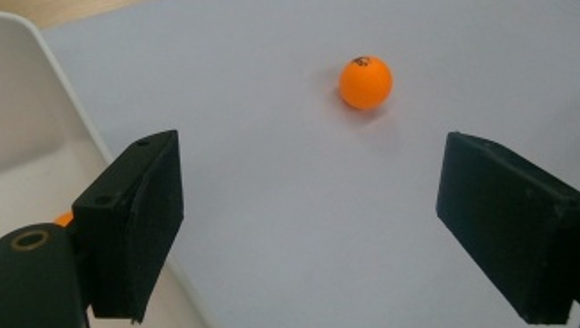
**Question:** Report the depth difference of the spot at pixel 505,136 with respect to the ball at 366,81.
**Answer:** roughly 0.049 m

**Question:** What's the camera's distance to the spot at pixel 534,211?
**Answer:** roughly 0.074 m

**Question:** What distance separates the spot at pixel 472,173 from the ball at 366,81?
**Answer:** roughly 0.207 m

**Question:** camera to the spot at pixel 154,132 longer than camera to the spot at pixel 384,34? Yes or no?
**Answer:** no

